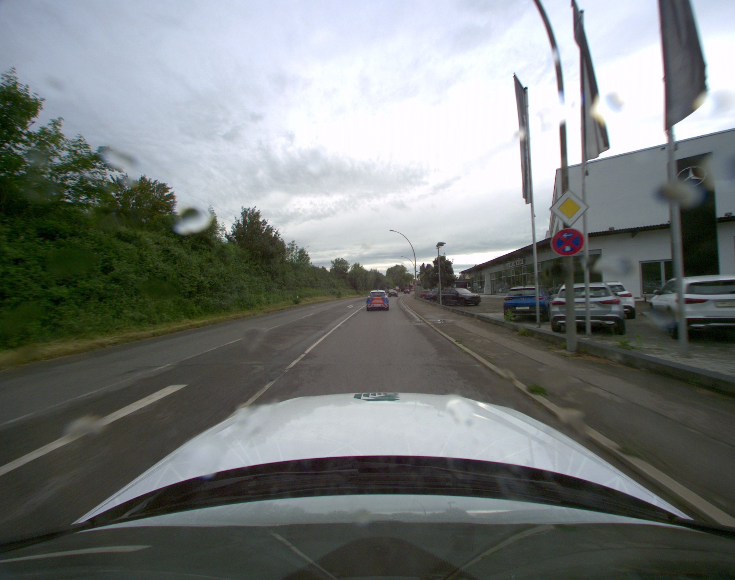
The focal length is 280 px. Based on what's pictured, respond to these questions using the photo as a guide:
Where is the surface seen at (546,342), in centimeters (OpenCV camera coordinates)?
(428, 132, 678)

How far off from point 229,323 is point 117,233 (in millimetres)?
8149

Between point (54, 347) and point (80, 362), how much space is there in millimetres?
2866

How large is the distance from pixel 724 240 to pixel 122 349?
32851 millimetres

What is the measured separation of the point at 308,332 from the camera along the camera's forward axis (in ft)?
33.0

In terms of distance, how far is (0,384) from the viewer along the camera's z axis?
5.12 metres

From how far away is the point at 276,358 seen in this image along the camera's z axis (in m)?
6.08

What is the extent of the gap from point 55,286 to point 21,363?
194 inches

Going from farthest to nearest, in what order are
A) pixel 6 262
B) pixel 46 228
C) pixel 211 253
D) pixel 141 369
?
pixel 211 253
pixel 46 228
pixel 6 262
pixel 141 369

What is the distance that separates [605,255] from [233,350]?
87.2 feet

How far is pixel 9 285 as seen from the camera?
8.55 m

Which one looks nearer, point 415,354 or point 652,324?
point 415,354

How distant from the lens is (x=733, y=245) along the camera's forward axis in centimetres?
1814

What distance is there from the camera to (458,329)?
9.65 m

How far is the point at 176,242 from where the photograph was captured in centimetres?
1889

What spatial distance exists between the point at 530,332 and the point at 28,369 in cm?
1235

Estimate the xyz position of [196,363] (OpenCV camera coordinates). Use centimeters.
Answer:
(-380, 160, 594)

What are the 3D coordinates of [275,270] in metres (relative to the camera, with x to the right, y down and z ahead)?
(-10.83, -1.95, 30.55)

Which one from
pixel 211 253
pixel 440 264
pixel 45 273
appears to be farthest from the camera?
pixel 440 264

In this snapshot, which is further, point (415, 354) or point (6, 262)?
point (6, 262)

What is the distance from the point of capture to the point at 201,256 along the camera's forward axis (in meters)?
19.2

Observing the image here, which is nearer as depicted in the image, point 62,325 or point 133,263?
point 62,325

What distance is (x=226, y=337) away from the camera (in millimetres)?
9501
